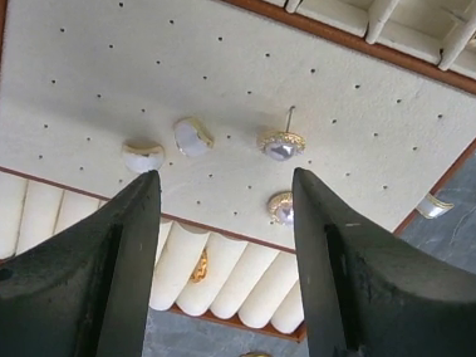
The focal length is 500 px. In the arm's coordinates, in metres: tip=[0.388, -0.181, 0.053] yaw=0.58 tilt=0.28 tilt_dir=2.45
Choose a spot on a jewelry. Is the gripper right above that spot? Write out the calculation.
Jewelry: pixel (283, 143)
Going straight down, the gripper lands at: (230, 144)
Error right in the picture ≈ 0.017 m
Error up in the picture ≈ 0.003 m
Picture right, in the arm's axes = (cos(yaw), sin(yaw)) = (cos(0.58), sin(0.58)) = (0.836, 0.548)
Picture up, in the arm's axes = (-sin(yaw), cos(yaw)) = (-0.548, 0.836)
Move = error right · picture right + error up · picture up = 0.017 · (0.836, 0.548) + 0.003 · (-0.548, 0.836) = (0.013, 0.012) m
Target = tip + move = (0.388, -0.181) + (0.013, 0.012) = (0.401, -0.169) m
Distance to move = √(0.013² + 0.012²) = 0.018 m
Lined up (within 0.02 m)? 0.018 < 0.02, so yes
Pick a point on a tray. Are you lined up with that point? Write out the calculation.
Tray: pixel (74, 30)
Going straight down, the gripper lands at: (230, 144)
Error right in the picture ≈ -0.044 m
Error up in the picture ≈ 0.041 m
Picture right, in the arm's axes = (cos(yaw), sin(yaw)) = (cos(0.58), sin(0.58)) = (0.836, 0.548)
Picture up, in the arm's axes = (-sin(yaw), cos(yaw)) = (-0.548, 0.836)
Move = error right · picture right + error up · picture up = -0.044 · (0.836, 0.548) + 0.041 · (-0.548, 0.836) = (-0.059, 0.010) m
Target = tip + move = (0.388, -0.181) + (-0.059, 0.010) = (0.329, -0.171) m
Distance to move = √((-0.059)² + 0.010²) = 0.060 m
Lined up (within 0.02 m)? 0.060 ≥ 0.02, so no
